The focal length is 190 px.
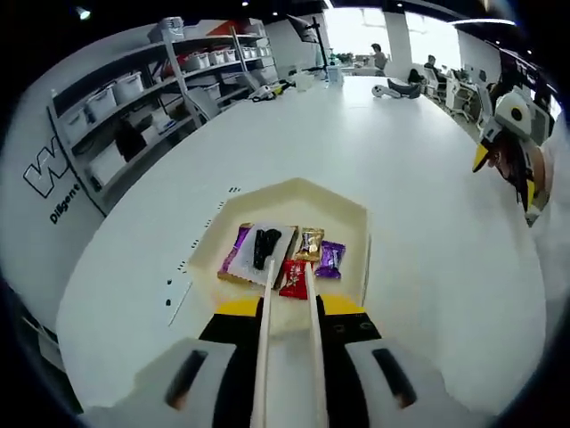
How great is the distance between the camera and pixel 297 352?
13.9cm

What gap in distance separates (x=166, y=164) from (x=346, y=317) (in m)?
0.742

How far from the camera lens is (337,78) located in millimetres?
883

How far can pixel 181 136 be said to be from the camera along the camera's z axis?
2093mm

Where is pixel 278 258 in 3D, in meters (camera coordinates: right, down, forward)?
(-0.011, 0.046, 0.191)

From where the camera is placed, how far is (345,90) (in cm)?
80.4

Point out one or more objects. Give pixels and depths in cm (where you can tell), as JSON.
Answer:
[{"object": "broad white bench", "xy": [374, 152], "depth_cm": 33.4}, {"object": "red foil-wrapped sweet", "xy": [293, 278], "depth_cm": 17.8}, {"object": "cream hexagonal tray", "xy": [349, 210], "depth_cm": 21.2}, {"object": "curved white wall", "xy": [44, 187]}]

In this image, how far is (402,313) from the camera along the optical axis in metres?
0.140

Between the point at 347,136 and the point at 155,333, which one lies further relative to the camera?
the point at 347,136

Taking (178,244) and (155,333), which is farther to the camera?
(178,244)

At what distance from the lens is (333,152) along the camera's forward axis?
35.8 cm

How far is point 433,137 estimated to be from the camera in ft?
1.125

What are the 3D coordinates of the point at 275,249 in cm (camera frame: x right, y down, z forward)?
(-1.4, 3.8, 19.9)

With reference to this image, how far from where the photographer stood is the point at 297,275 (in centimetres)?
18.0

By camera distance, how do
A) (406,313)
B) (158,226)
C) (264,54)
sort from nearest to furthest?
(406,313), (158,226), (264,54)

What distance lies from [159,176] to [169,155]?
19.5cm

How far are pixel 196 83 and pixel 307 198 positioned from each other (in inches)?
127.82

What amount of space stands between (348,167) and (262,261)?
22.6cm
